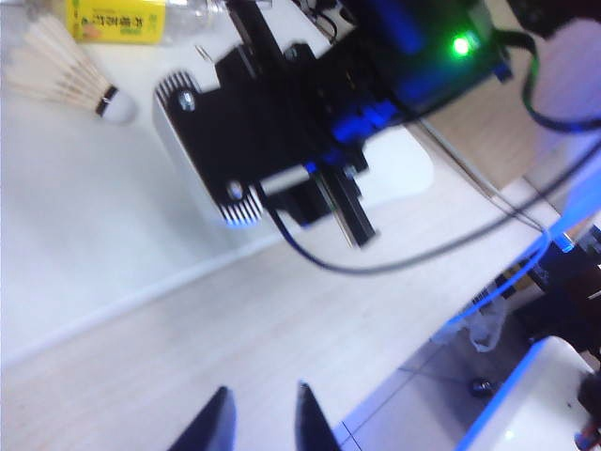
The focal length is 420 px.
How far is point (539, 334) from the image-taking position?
5.186 ft

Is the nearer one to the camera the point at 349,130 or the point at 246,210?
the point at 246,210

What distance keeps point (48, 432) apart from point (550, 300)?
5.253 feet

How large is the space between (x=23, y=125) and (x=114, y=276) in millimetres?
140

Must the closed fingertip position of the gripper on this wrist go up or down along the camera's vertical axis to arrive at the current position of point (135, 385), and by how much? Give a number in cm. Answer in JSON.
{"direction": "down", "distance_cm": 7.6}

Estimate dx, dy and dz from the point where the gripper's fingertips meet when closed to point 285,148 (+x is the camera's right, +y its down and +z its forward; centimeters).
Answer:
(-0.3, -7.8, 12.4)

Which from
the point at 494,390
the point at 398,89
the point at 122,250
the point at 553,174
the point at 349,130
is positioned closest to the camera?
the point at 398,89

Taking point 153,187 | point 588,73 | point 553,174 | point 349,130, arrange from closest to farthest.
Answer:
1. point 349,130
2. point 153,187
3. point 588,73
4. point 553,174

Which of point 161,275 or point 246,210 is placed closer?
point 246,210

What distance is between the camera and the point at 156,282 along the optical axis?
29.6cm

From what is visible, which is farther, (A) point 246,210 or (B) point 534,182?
(B) point 534,182

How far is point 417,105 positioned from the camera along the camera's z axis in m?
0.21

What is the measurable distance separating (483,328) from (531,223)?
827 mm

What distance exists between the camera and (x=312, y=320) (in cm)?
39.8

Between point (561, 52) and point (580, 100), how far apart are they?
0.06 m

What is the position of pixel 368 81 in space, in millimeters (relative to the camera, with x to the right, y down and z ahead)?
(29, -71, 210)

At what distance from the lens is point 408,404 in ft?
4.13

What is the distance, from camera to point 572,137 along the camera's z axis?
627 mm

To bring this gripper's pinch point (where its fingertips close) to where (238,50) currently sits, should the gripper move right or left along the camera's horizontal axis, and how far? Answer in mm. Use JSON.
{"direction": "left", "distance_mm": 32}

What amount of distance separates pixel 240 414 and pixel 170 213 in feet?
0.54

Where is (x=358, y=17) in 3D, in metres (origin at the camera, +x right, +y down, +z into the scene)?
(0.023, -0.096, 0.196)

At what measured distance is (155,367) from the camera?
0.32m

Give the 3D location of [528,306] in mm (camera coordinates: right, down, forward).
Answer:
(804, 293, 1570)

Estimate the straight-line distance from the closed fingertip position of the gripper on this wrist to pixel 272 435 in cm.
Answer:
26.5

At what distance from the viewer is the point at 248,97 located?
212 millimetres

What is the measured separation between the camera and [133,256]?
0.30m

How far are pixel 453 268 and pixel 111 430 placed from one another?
1.290ft
